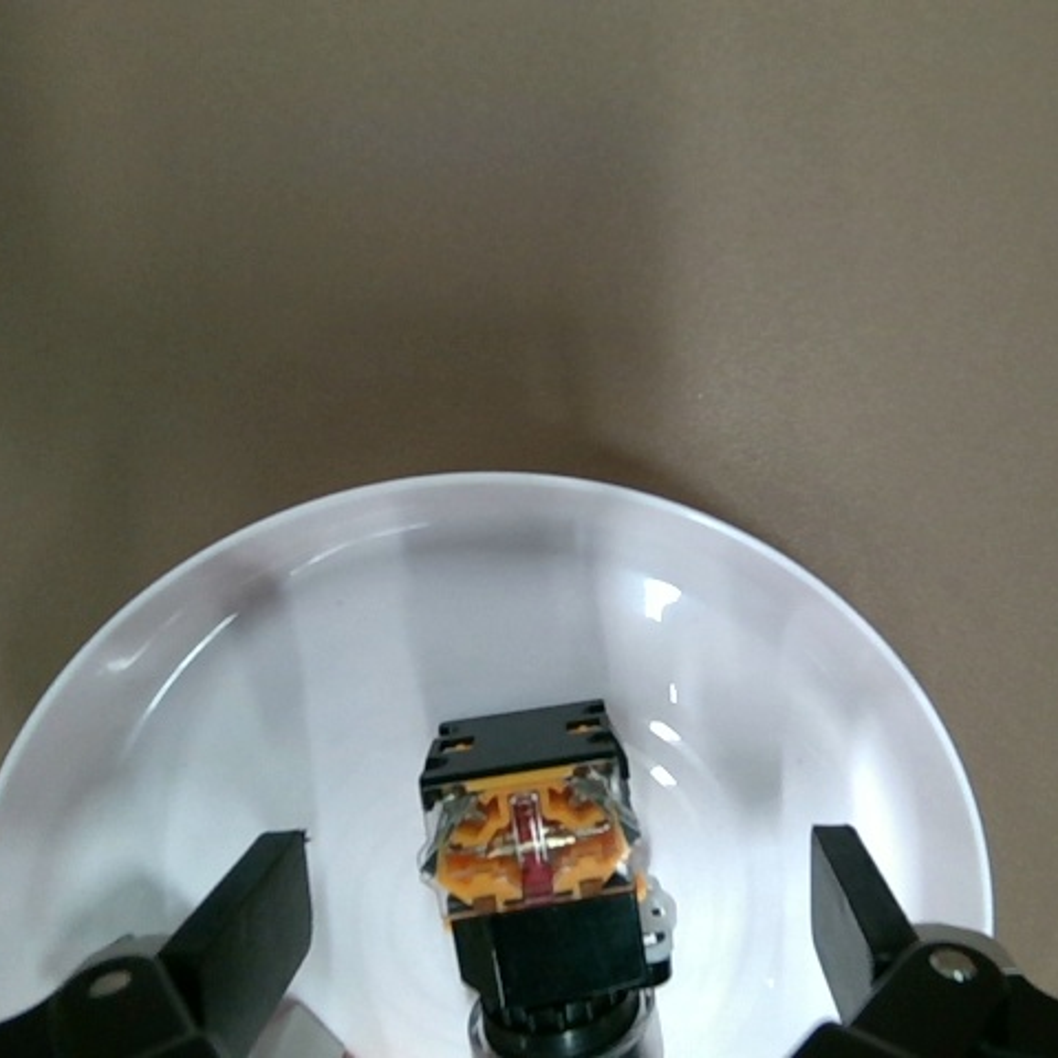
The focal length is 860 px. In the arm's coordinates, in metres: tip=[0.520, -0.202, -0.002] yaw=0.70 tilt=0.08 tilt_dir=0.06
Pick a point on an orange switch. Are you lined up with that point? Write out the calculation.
Orange switch: at (538, 871)
Going straight down, the gripper lands at: (559, 843)
Offset right in the image ≈ -0.004 m
Offset up in the image ≈ 0.008 m (measured parallel to the ground, though from here the point appears below the landing spot)
Image right, in the arm's axes = (cos(yaw), sin(yaw)) = (cos(0.70), sin(0.70)) = (0.765, 0.644)
Image up, in the arm's axes = (-sin(yaw), cos(yaw)) = (-0.644, 0.765)
Move = offset right × image right + offset up × image up = -0.004 × (0.765, 0.644) + 0.008 × (-0.644, 0.765) = (-0.008, 0.004) m
New position = tip + move = (0.520, -0.202) + (-0.008, 0.004) = (0.512, -0.198) m
Length of the move = √((-0.008)² + 0.004²) = 0.009 m
Lined up (within 0.02 m)? 0.009 < 0.02, so yes
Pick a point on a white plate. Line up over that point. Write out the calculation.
White plate: at (195, 664)
Going straight down, the gripper lands at: (559, 843)
Offset right in the image ≈ -0.064 m
Offset up in the image ≈ 0.038 m
Image right, in the arm's axes = (cos(yaw), sin(yaw)) = (cos(0.70), sin(0.70)) = (0.765, 0.644)
Image up, in the arm's axes = (-sin(yaw), cos(yaw)) = (-0.644, 0.765)
Move = offset right × image right + offset up × image up = -0.064 × (0.765, 0.644) + 0.038 × (-0.644, 0.765) = (-0.073, -0.012) m
New position = tip + move = (0.520, -0.202) + (-0.073, -0.012) = (0.447, -0.214) m
Length of the move = √((-0.073)² + (-0.012)²) = 0.074 m
Lined up already (within 0.02 m)? 0.074 ≥ 0.02, so no
